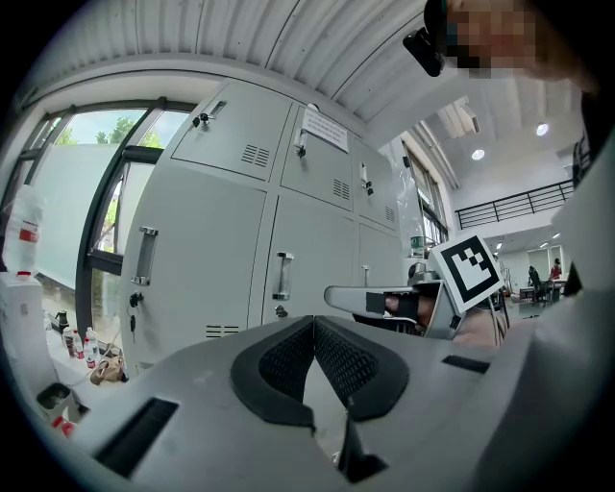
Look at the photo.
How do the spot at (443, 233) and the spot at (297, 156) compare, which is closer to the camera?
The spot at (297, 156)
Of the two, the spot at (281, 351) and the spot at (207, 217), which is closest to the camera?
The spot at (281, 351)
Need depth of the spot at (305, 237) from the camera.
0.375 m
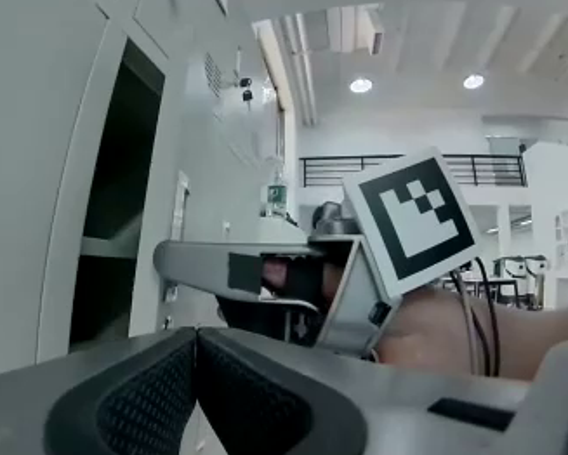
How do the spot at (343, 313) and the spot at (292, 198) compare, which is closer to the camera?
The spot at (343, 313)
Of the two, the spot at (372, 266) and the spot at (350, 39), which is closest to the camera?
The spot at (372, 266)
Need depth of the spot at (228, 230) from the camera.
0.504 m
